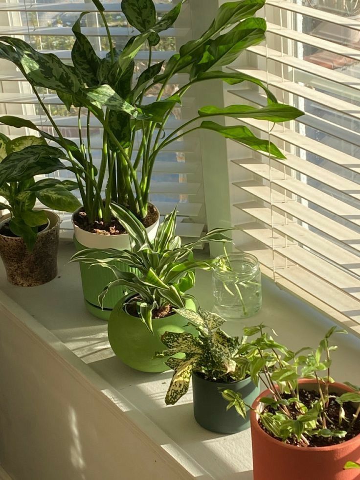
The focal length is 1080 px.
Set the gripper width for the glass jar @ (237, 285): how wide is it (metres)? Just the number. 0.08
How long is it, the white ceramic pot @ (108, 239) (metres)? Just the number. 0.14
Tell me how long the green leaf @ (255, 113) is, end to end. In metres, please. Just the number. 0.16
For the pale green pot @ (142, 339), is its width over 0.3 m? No
